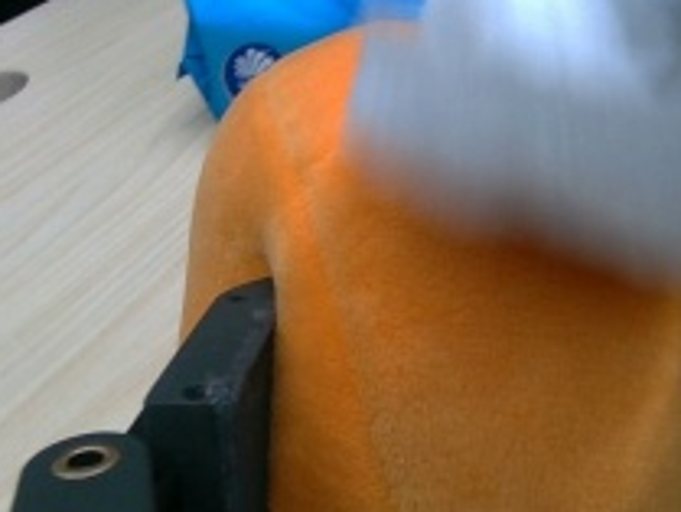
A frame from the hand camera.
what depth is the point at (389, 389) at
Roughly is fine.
The depth is 8 centimetres.
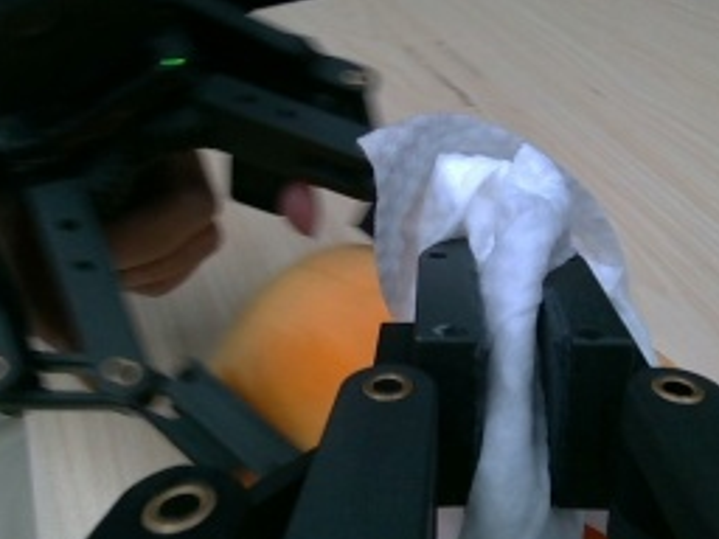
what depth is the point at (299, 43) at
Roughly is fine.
The depth is 17 centimetres.
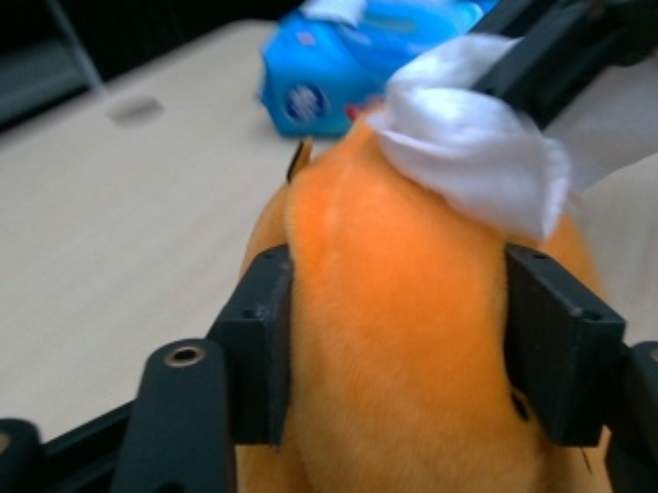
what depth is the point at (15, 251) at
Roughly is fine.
The depth is 31 centimetres.
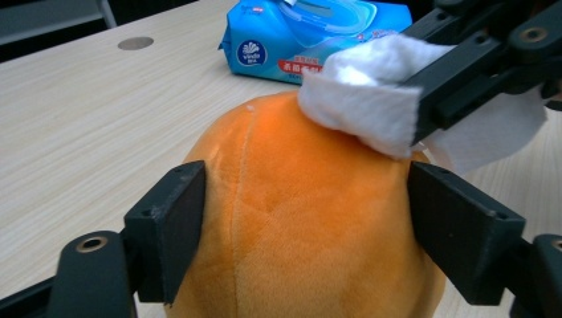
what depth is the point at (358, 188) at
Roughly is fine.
The depth is 8 centimetres.
